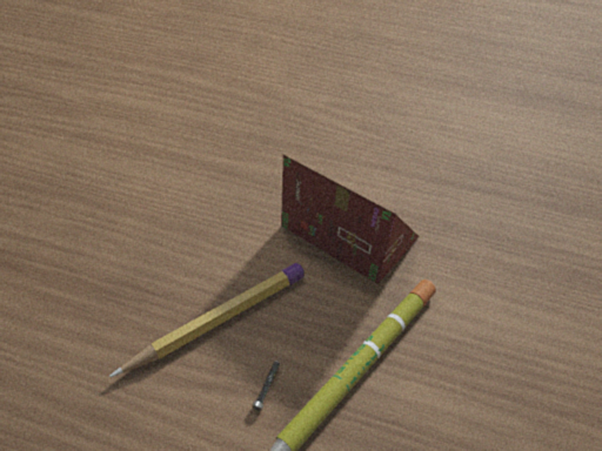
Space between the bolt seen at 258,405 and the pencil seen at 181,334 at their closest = 3 centimeters
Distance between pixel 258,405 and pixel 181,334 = 5 centimeters
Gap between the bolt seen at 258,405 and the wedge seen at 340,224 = 7 centimeters
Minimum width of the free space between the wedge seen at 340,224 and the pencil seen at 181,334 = 2 centimeters
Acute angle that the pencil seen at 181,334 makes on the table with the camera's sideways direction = 37 deg
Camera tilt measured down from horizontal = 46 deg
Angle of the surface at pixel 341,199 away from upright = 0 deg
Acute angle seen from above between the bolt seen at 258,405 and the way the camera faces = 17 deg
